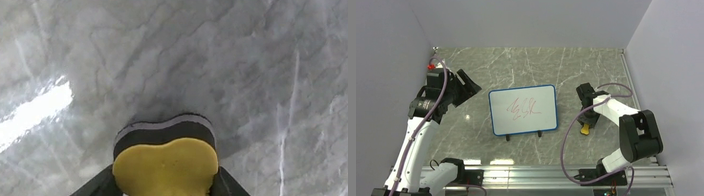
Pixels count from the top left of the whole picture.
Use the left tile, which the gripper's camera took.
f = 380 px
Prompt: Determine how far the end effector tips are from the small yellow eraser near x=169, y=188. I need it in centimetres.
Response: About 1.4 centimetres.

